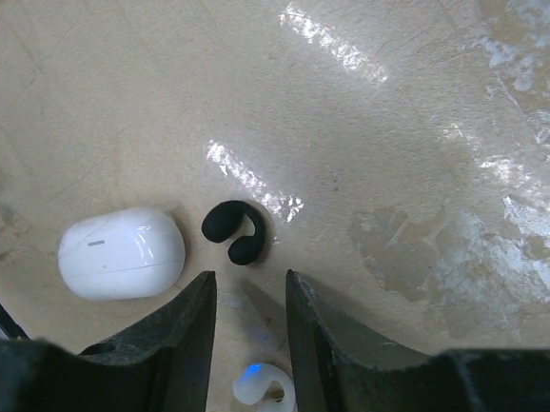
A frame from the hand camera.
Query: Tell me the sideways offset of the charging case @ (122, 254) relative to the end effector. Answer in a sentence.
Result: To be in line with the charging case, the fingertips should slide 53 mm to the left.
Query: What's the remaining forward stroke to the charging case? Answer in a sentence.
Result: Ignoring sideways offset, the charging case is ahead of the fingertips along the gripper's axis by 12 mm.
